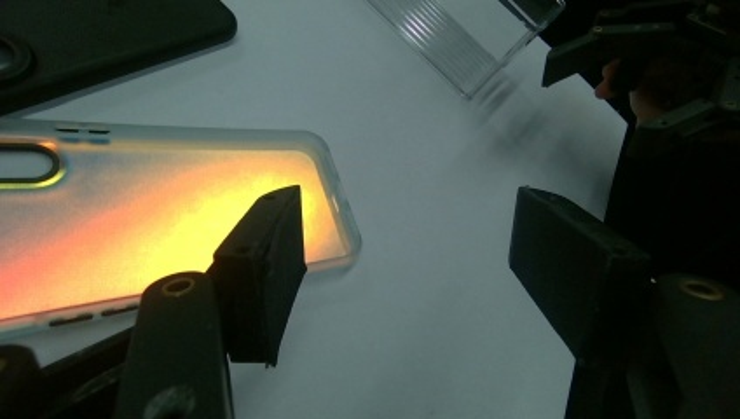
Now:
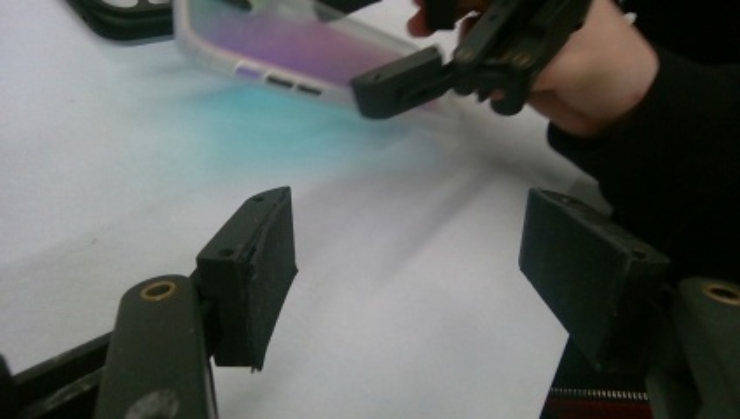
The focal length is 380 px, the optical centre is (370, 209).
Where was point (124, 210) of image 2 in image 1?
out of view
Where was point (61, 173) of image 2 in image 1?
out of view
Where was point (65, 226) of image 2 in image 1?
out of view
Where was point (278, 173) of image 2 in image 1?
hidden
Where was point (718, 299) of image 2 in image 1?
on the gripper
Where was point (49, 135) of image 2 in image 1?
out of view
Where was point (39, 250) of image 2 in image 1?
out of view
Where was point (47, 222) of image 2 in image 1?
out of view
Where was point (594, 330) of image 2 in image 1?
on the gripper
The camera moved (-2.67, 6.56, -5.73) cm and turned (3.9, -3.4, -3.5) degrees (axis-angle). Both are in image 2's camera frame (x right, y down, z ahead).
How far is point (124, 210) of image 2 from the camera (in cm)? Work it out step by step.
Match in image 1: out of view, so can't triangulate
Depth ≈ 14.7 cm
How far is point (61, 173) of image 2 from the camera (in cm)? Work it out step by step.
Match in image 1: out of view, so can't triangulate
Depth ≈ 14.3 cm
